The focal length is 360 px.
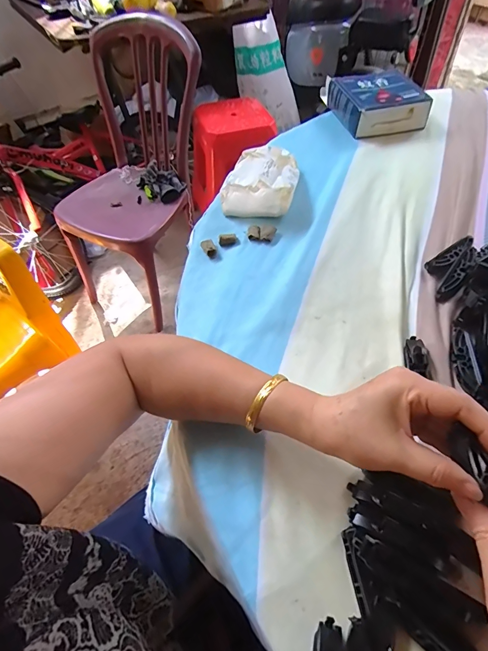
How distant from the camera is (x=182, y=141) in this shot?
1203mm

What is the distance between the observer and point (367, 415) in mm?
241

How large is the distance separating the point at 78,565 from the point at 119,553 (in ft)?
0.133

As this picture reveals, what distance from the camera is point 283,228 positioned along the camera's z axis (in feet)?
1.691

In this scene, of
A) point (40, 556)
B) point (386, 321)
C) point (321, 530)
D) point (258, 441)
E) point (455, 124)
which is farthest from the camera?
point (455, 124)

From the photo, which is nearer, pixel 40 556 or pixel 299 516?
pixel 40 556

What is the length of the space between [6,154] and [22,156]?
0.205ft

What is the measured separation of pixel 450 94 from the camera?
0.767 metres

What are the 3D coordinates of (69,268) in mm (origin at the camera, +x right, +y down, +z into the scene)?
(-869, -282, 1804)

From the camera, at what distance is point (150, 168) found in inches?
49.12

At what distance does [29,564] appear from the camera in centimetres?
20.1

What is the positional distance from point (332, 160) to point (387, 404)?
20.35 inches

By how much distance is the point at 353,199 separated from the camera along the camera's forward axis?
550mm

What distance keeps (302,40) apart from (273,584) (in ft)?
8.446

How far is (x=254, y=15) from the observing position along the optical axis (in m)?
1.703

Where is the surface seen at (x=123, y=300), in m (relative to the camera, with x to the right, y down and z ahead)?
(-0.549, -0.114, 1.650)

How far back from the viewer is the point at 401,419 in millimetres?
235

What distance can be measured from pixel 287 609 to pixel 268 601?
0.014m

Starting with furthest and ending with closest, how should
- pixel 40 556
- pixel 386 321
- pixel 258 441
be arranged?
1. pixel 386 321
2. pixel 258 441
3. pixel 40 556

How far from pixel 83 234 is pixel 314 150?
905 mm

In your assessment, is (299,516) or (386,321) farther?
(386,321)

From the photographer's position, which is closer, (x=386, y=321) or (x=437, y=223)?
(x=386, y=321)

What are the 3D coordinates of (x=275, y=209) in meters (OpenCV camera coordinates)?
(0.046, -0.165, 0.518)
